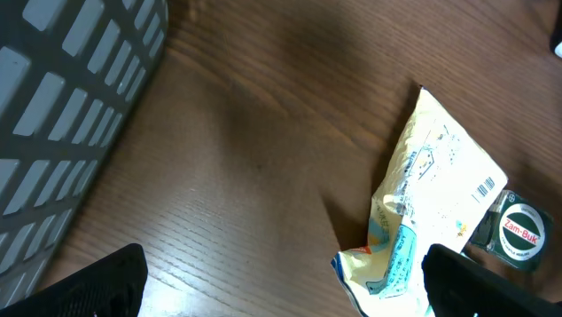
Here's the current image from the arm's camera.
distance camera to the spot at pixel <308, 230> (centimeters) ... 27.1
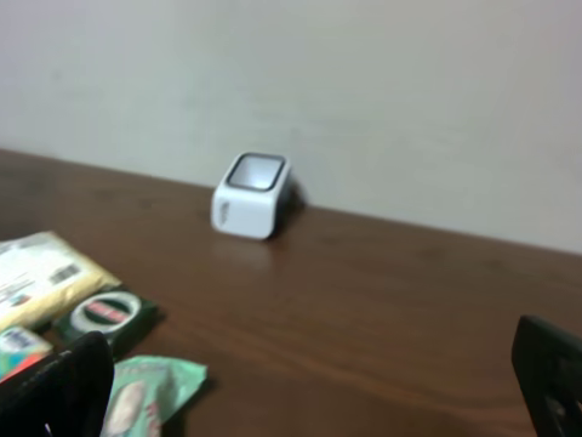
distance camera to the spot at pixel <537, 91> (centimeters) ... 48.3
